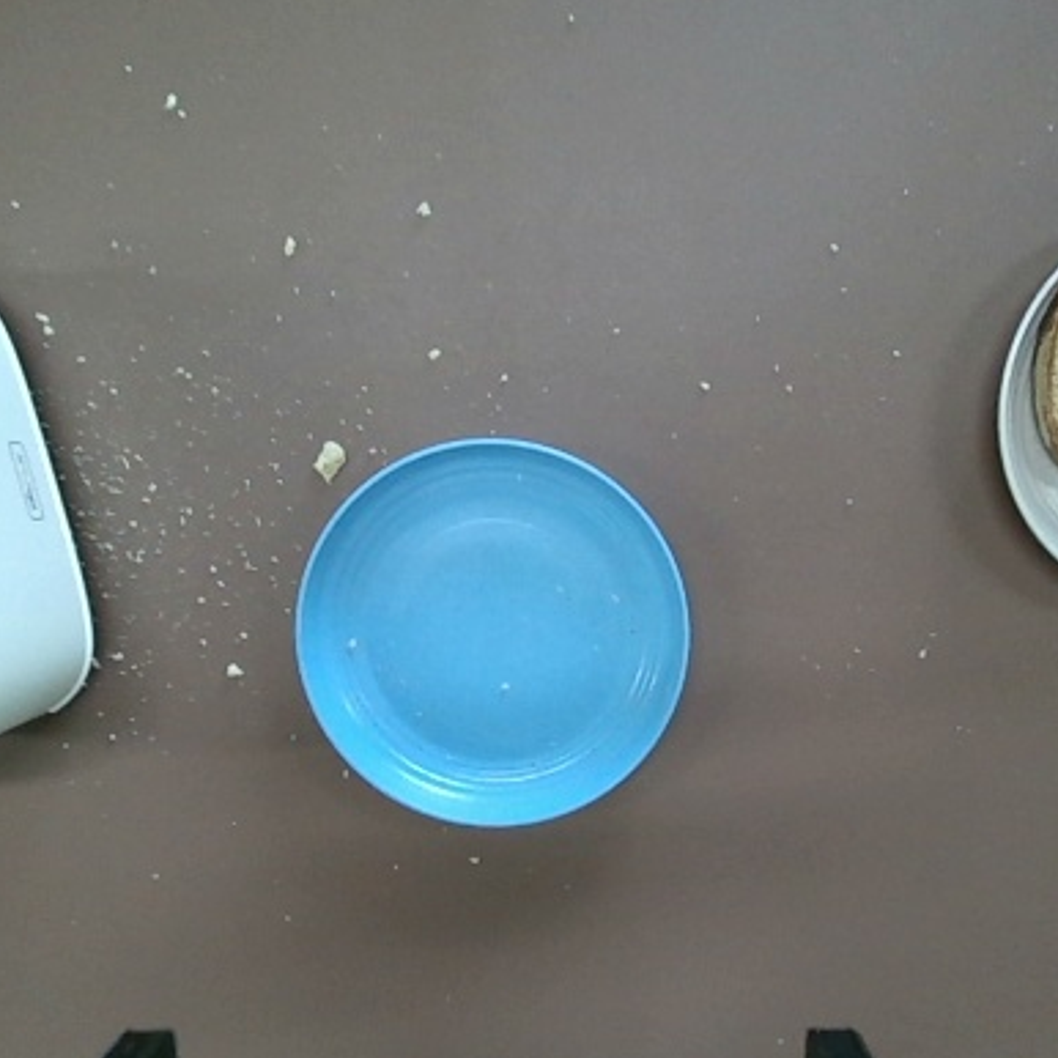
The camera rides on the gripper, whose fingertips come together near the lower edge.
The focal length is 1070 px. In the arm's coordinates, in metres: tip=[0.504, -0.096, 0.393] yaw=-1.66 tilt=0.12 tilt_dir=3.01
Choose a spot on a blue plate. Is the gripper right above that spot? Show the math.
Blue plate: at (494, 629)
Going straight down, the gripper lands at: (545, 610)
Error right in the picture: about -0.026 m
Error up in the picture: about -0.008 m
Picture right, in the arm's axes = (cos(yaw), sin(yaw)) = (cos(-1.66), sin(-1.66)) = (-0.089, -0.996)
Picture up, in the arm's axes = (-sin(yaw), cos(yaw)) = (0.996, -0.089)
Move = error right * picture right + error up * picture up = -0.026 * (-0.089, -0.996) + (-0.008) * (0.996, -0.089) = (-0.006, 0.027) m
New position = tip + move = (0.504, -0.096) + (-0.006, 0.027) = (0.498, -0.069) m
Length of the move = sqrt((-0.006)^2 + 0.027^2) = 0.028 m
Lined up (within 0.02 m)? 0.028 >= 0.02, so no
